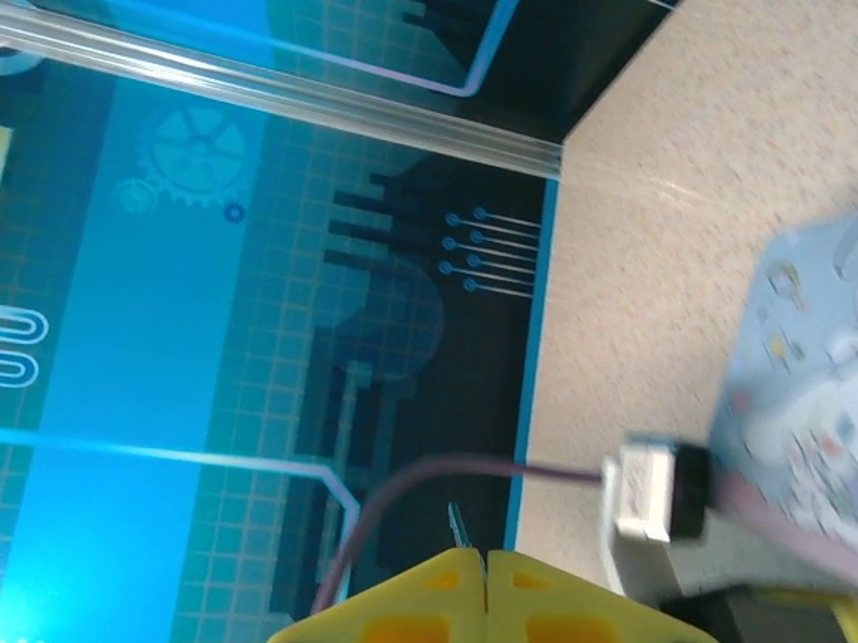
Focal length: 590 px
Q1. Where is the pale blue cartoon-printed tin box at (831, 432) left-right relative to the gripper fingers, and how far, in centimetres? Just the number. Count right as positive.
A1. 12.3

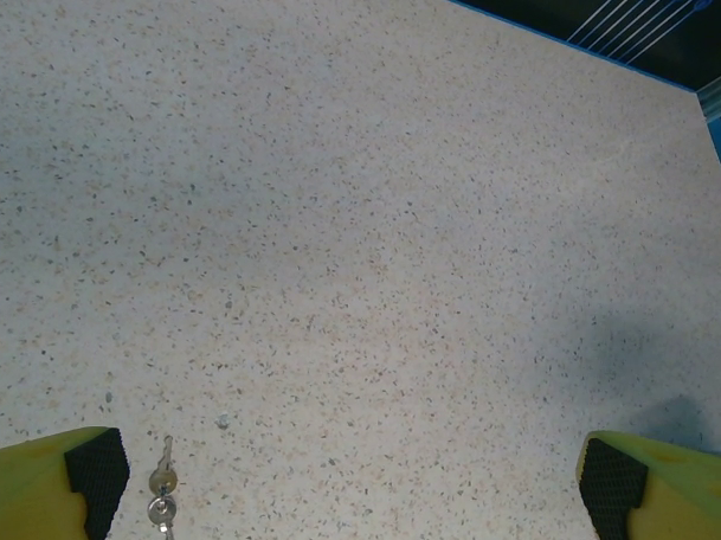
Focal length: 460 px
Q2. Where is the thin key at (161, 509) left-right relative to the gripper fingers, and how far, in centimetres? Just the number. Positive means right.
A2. -9.9

